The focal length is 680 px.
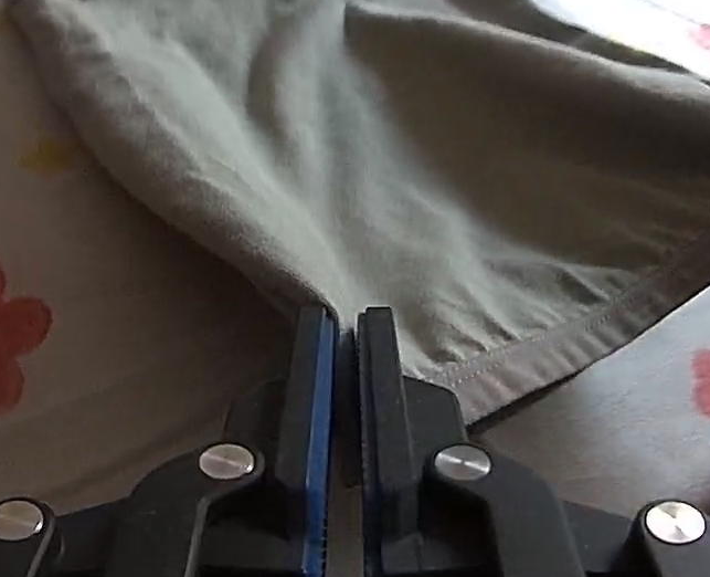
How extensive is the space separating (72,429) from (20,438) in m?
0.015

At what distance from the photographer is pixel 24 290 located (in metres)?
0.187

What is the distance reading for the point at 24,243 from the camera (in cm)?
19.7

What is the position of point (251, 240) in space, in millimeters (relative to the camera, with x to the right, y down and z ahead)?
(-24, -11, 159)

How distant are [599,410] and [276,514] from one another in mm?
135

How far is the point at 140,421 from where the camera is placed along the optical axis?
0.551 feet

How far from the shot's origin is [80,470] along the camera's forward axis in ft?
0.517

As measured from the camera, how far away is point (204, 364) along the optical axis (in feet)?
0.594

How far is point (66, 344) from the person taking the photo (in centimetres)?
17.9

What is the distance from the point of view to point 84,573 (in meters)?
0.067

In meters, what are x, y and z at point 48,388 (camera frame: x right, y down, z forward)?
(-0.082, 0.029, 0.170)

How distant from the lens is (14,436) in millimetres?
160

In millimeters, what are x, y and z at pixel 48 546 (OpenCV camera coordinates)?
(-33, 30, 67)

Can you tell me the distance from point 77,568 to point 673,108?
18.0cm

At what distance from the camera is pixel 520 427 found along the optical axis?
0.595 ft

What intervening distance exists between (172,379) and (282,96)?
100 millimetres

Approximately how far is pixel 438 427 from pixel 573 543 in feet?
0.093

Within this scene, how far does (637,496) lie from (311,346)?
11.4cm
